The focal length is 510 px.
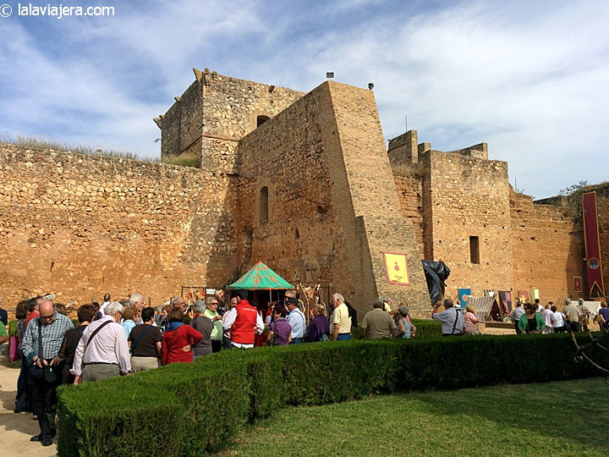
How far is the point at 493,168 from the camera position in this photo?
1938cm

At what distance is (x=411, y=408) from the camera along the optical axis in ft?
21.7

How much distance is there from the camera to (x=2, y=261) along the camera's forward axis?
15172mm

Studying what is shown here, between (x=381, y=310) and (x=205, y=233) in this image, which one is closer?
(x=381, y=310)

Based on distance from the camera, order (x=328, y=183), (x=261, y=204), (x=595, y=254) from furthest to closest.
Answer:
(x=595, y=254) > (x=261, y=204) > (x=328, y=183)

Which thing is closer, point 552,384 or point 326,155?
point 552,384

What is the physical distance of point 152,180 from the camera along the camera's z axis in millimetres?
17765

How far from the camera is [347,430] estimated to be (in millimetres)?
5699

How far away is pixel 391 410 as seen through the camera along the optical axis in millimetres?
6531

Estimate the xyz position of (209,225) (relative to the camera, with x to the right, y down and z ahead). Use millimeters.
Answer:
(-3500, -110, 18765)

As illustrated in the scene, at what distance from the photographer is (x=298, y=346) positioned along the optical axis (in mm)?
7117

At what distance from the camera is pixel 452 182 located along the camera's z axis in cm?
1830

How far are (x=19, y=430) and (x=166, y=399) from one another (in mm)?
3248

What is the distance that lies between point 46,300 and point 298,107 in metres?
10.8

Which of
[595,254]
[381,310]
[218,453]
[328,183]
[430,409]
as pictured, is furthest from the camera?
[595,254]

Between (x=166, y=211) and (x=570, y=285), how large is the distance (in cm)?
1654

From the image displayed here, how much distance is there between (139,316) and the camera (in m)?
8.10

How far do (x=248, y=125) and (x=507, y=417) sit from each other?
1620cm

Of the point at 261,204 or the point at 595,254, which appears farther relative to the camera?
the point at 595,254

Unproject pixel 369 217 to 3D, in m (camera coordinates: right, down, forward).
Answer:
(1.63, -0.29, 12.86)

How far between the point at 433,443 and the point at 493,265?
14637 mm

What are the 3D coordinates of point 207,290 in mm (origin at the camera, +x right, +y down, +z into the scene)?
(-3328, 2135, 17531)

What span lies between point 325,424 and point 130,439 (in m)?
2.66
